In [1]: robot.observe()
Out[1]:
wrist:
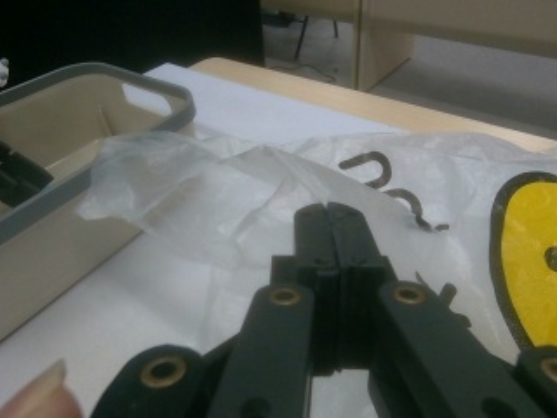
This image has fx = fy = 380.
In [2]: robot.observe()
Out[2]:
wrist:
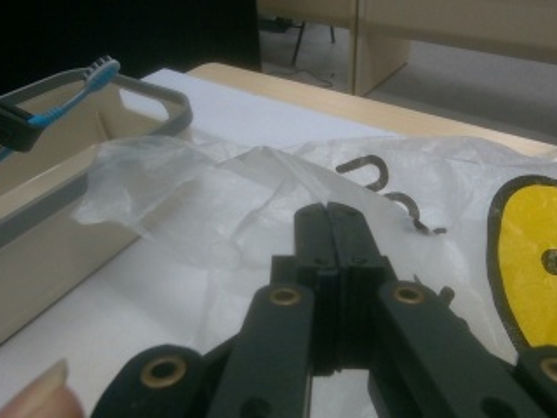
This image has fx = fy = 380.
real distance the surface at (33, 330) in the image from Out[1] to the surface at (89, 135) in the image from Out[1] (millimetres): 255
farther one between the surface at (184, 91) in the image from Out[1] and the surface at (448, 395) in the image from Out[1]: surface at (184, 91) in the image from Out[1]
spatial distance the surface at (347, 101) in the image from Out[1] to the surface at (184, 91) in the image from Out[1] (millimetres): 261
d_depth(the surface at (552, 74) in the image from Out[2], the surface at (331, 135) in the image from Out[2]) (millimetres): 1560
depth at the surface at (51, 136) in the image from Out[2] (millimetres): 427
